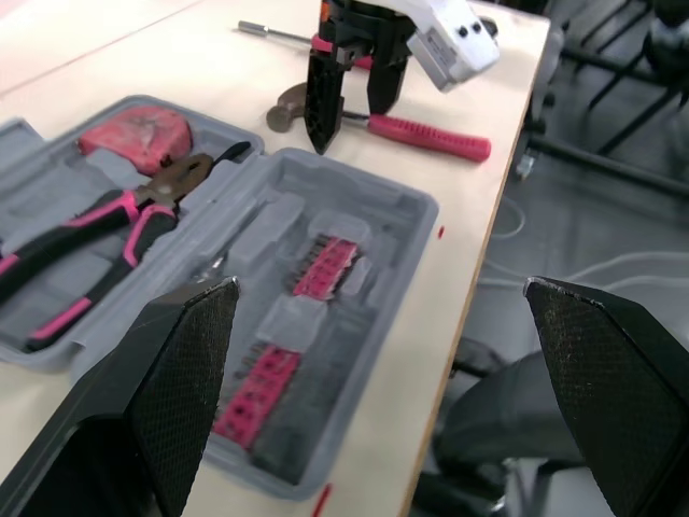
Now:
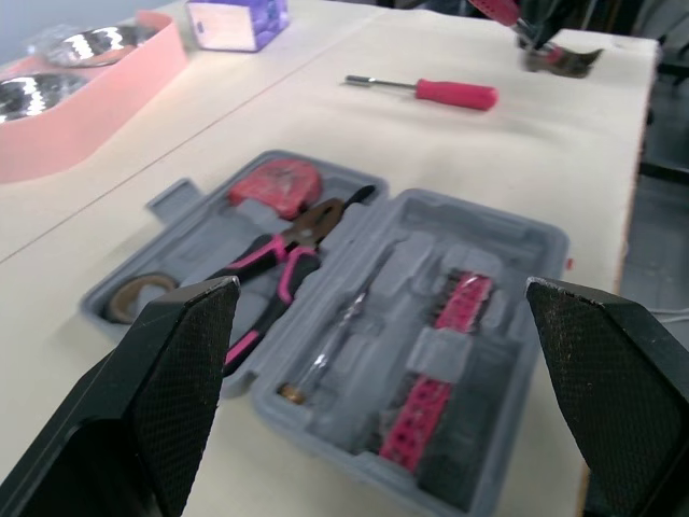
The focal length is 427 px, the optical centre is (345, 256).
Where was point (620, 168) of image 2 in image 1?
[501, 141]
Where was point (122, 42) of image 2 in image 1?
out of view
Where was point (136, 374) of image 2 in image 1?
on the gripper
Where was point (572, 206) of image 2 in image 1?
[451, 175]
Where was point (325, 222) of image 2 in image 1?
[189, 179]
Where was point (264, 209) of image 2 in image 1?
[119, 161]
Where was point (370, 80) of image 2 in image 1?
[265, 28]
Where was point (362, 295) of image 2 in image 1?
[219, 260]
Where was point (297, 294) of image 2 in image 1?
[144, 257]
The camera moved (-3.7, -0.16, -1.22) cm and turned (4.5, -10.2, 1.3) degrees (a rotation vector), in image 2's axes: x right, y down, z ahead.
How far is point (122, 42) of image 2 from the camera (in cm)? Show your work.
Match in image 1: out of view, so can't triangulate
Estimated depth ≈ 54.7 cm
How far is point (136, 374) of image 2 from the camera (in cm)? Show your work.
Match in image 1: it moves with the camera, so can't triangulate
Estimated depth ≈ 6.0 cm
